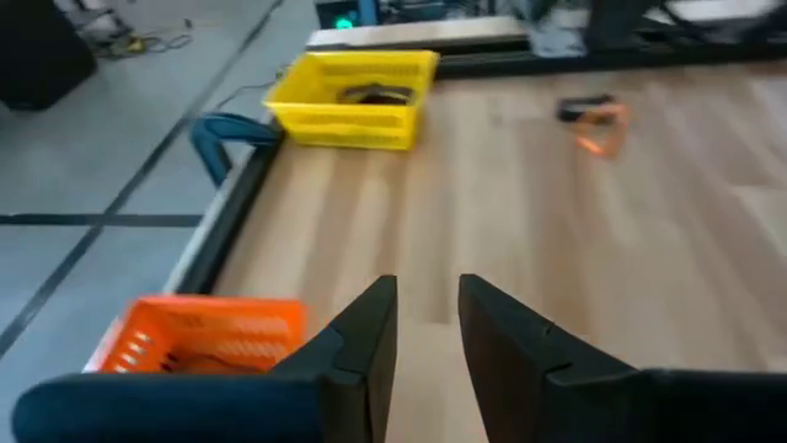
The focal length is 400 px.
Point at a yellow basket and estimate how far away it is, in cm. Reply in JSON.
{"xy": [321, 122], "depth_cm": 39.1}
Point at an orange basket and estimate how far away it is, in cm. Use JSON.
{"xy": [187, 334], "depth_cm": 25.0}
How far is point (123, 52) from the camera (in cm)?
310.2
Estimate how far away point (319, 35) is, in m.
0.627
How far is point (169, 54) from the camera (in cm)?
299.2
